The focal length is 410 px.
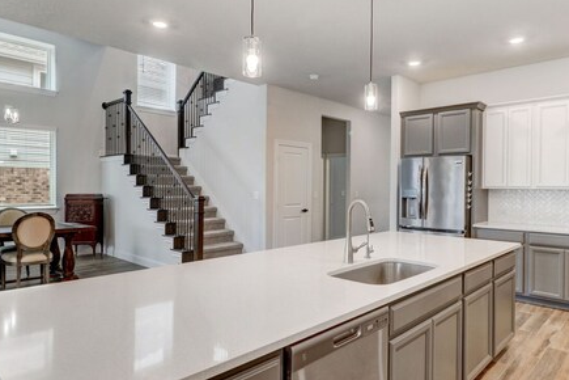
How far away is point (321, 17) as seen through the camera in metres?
3.80

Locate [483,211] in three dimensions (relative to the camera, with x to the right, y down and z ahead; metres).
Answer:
(2.58, 0.28, 5.07)

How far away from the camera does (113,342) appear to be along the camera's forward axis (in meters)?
1.26

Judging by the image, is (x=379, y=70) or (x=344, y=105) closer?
(x=379, y=70)

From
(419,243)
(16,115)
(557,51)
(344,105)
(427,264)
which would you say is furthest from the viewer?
(344,105)

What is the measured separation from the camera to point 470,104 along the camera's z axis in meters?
4.84

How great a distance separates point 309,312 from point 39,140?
25.5 ft

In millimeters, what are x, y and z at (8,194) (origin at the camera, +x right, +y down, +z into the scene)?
(-4656, 87, 7411)

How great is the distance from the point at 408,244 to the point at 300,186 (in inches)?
148

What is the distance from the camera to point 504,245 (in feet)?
10.2

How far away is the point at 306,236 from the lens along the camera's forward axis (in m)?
6.95

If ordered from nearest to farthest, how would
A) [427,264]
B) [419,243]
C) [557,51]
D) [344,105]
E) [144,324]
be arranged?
1. [144,324]
2. [427,264]
3. [419,243]
4. [557,51]
5. [344,105]

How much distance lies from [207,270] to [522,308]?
3.78 metres

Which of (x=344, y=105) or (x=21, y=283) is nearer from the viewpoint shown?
(x=21, y=283)

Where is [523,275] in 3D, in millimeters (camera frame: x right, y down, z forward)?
(2682, 959, 4329)

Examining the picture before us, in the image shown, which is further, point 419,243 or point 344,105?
point 344,105

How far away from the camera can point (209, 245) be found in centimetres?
646

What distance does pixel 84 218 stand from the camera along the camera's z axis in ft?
25.3

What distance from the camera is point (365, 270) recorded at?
96.5 inches

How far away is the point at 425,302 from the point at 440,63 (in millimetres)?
3823

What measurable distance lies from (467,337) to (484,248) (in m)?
0.81

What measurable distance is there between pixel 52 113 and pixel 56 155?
0.75 m

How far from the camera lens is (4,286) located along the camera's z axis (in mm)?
5298
